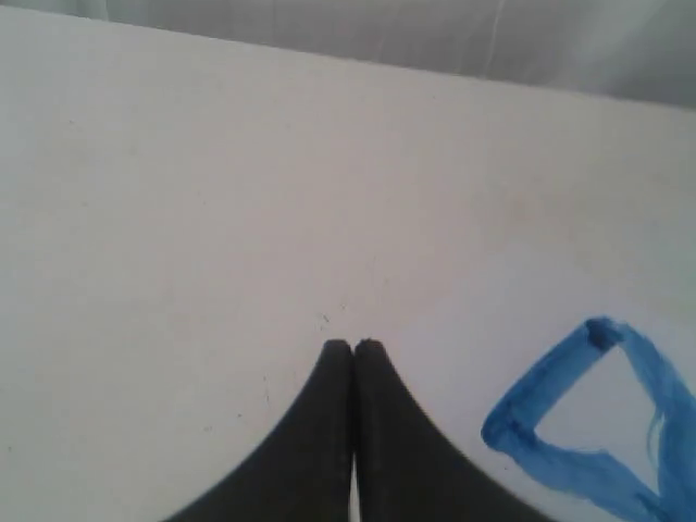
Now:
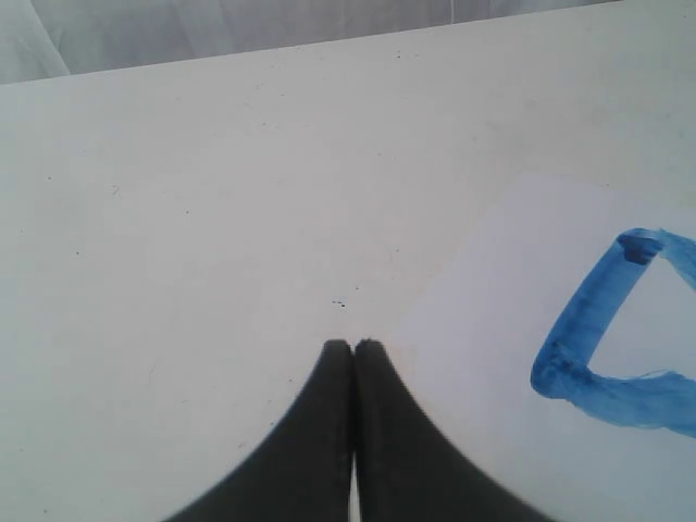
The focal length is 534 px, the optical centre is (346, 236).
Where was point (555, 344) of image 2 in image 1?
[509, 403]
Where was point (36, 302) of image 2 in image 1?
[41, 243]
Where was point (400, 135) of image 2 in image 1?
[413, 171]
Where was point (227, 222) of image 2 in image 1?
[237, 212]
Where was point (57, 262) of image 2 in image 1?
[67, 208]
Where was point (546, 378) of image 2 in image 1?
[495, 432]
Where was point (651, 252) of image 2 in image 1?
[612, 342]
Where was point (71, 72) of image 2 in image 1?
[110, 18]
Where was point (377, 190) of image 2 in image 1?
[382, 219]
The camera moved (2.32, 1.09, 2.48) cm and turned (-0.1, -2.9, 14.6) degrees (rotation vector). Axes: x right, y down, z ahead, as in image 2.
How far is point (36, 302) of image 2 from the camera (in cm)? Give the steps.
Same point in image 1: (41, 243)
Lens distortion: small
With the camera's turn undone = (41, 243) rotated by (0.1, 2.9, -14.6) degrees = (87, 313)
Shift in x = 87 - 36 = 51 px
Pixels from centre = 87 - 346 = -259 px
Depth = (focal length · move right - pixels from centre · move ahead) / shift = (534 · 2.32 - (-259) · 2.48) / 51 = (1238.88 - (-642.32)) / 51 = 1881.2 / 51 = 36.9 cm
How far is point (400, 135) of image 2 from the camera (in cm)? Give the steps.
Same point in image 1: (413, 171)
Lens distortion: small
With the camera's turn undone = (413, 171) rotated by (0.1, 2.9, -14.6) degrees = (422, 151)
Shift in x = 422 - 400 = 22 px
Pixels from centre = 422 - 346 = 76 px
Depth = (focal length · move right - pixels from centre · move ahead) / shift = (534 · 2.32 - 76 · 2.48) / 22 = (1238.88 - 188.48) / 22 = 1050.4 / 22 = 47.7 cm
